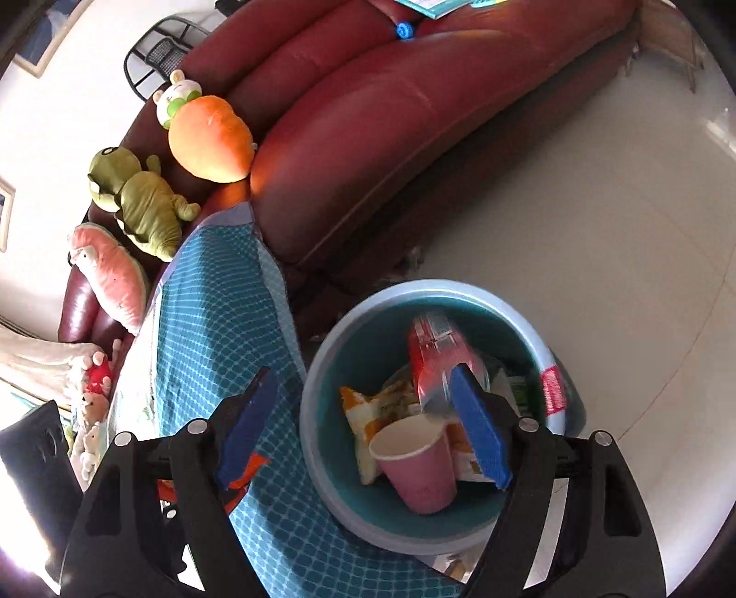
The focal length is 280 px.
Q1. In this picture, how far from the camera is the surface at (x=548, y=399)? (in meters) Just the number.
A1. 0.147

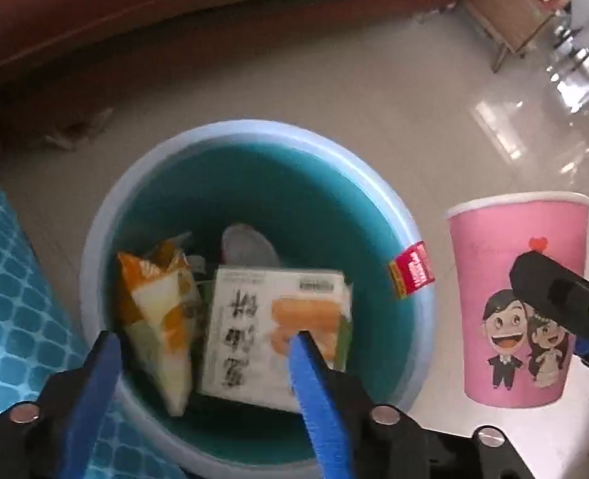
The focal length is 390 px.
Q2. In this picture, how far from the camera is the surface at (x=371, y=123)? (in meters) Just the number.
A2. 0.957

